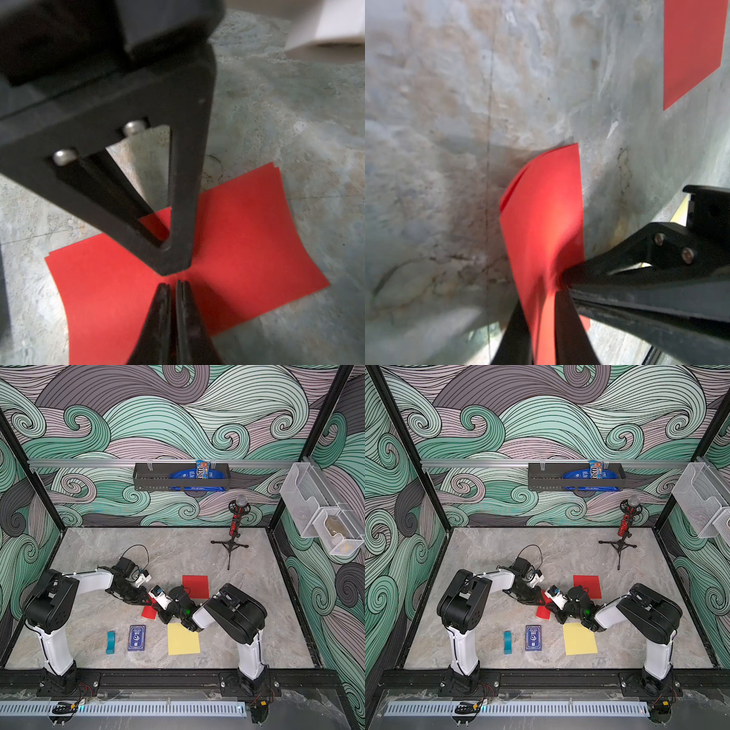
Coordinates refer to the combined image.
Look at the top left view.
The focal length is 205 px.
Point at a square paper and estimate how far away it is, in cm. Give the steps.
Location: (245, 240)
Edge pixels: (67, 320), (295, 227)
Span in pixels = sqrt((295 - 67)^2 + (320 - 227)^2) = 246 px
True span: about 11.9 cm
Depth = focal length * true span / span in pixels = 205 * 11.9 / 246 = 9.9 cm
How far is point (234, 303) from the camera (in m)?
0.092
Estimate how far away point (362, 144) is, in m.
0.125
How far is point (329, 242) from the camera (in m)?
0.100
